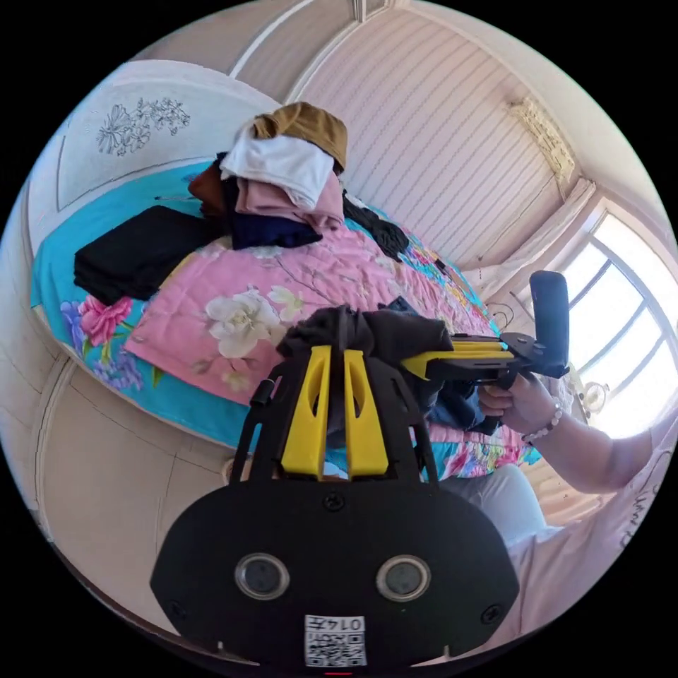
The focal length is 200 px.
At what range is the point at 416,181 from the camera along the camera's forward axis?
5.345 feet

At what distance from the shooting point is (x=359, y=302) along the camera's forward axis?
20.49 inches

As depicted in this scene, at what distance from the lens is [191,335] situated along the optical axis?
265 mm

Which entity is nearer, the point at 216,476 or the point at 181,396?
the point at 181,396

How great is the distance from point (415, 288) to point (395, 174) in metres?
1.74

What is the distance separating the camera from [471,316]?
1215mm

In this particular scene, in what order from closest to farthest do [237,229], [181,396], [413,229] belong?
1. [181,396]
2. [237,229]
3. [413,229]

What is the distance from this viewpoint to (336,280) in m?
0.54

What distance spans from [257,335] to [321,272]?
297 millimetres

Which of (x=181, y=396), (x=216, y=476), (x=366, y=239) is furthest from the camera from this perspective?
(x=366, y=239)

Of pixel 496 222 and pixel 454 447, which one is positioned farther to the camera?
pixel 496 222

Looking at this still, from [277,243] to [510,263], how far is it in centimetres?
281.5

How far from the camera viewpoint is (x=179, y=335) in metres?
0.26

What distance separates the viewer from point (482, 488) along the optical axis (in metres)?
0.50

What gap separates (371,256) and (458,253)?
82.31 inches

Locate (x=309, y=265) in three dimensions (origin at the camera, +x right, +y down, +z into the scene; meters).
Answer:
(-0.089, -0.223, 0.525)

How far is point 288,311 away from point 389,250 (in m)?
0.83

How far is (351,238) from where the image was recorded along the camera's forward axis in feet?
2.64

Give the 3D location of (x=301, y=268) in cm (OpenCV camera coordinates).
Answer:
(-10.5, -20.5, 49.8)

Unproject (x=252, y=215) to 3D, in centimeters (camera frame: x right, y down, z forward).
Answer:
(-20.1, -29.1, 36.5)

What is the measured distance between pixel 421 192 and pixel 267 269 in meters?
2.25

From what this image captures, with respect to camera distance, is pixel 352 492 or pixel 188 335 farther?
pixel 188 335

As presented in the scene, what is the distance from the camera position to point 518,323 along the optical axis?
6.010 feet
